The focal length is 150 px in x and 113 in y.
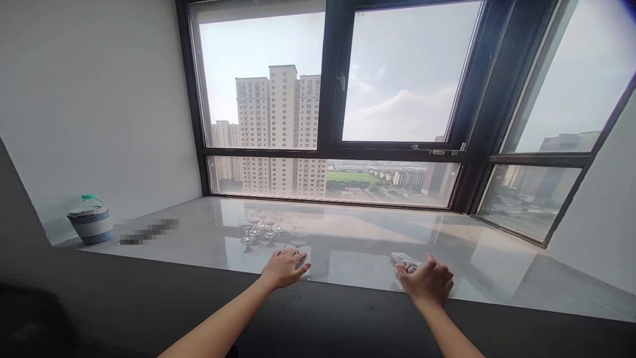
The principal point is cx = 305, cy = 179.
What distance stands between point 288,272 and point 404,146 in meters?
1.033

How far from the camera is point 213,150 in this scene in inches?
44.82

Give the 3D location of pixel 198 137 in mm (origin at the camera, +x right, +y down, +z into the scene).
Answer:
(-740, -383, 1069)

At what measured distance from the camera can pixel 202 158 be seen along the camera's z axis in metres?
1.124

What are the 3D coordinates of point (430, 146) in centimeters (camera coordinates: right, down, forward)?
(77.2, -26.8, 94.8)

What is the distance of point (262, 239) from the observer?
0.680 m

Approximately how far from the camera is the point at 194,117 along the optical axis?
1022 mm

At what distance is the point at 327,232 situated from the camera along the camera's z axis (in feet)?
2.180

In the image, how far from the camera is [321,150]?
0.980 m

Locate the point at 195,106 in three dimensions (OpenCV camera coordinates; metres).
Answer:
(-0.713, -0.632, 0.999)

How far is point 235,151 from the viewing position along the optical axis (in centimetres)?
133.7

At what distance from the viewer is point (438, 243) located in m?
0.635

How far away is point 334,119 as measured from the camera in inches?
35.90
